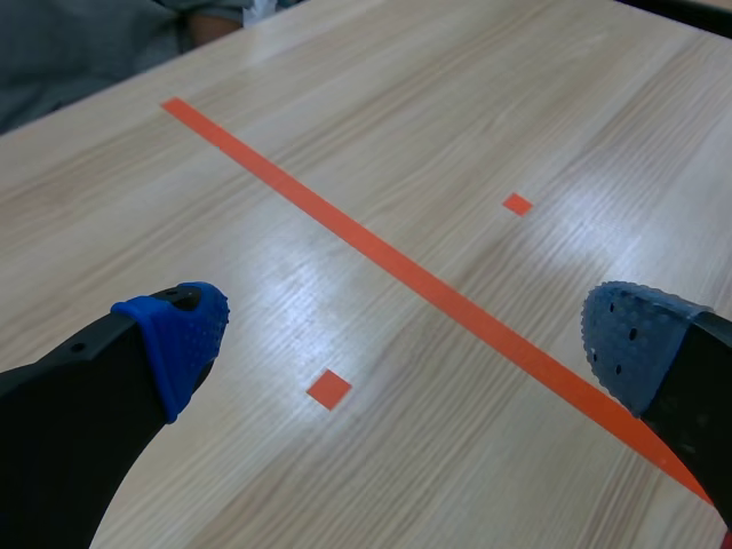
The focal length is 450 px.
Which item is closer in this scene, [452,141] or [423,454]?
[423,454]

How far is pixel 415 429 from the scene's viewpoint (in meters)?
0.26

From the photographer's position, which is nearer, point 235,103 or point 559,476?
point 559,476

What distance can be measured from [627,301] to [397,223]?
0.27 meters

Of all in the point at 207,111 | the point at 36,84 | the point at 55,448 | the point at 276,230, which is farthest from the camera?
the point at 36,84

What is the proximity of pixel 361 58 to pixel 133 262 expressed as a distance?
1.070 feet

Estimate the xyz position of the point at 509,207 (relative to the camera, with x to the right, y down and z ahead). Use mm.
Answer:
(112, -62, 363)

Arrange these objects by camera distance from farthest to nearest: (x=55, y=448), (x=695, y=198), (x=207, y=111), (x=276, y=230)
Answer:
(x=207, y=111)
(x=695, y=198)
(x=276, y=230)
(x=55, y=448)

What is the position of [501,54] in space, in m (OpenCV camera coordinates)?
(0.147, -0.257, 0.498)

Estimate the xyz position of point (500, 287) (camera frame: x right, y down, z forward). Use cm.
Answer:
(9.2, 0.3, 31.7)

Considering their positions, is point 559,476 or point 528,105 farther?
point 528,105

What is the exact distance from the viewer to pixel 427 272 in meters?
0.32

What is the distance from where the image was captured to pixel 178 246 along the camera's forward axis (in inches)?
13.12

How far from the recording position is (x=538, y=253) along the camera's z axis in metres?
0.34

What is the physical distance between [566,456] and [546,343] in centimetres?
7.1

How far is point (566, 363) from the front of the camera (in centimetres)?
28.4

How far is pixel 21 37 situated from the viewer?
562mm

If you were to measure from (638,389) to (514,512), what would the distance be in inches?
6.89

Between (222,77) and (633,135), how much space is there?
410mm

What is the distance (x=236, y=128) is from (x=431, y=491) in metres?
0.35

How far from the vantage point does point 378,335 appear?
29.3cm

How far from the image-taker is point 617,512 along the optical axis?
235mm

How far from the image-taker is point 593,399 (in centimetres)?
27.0
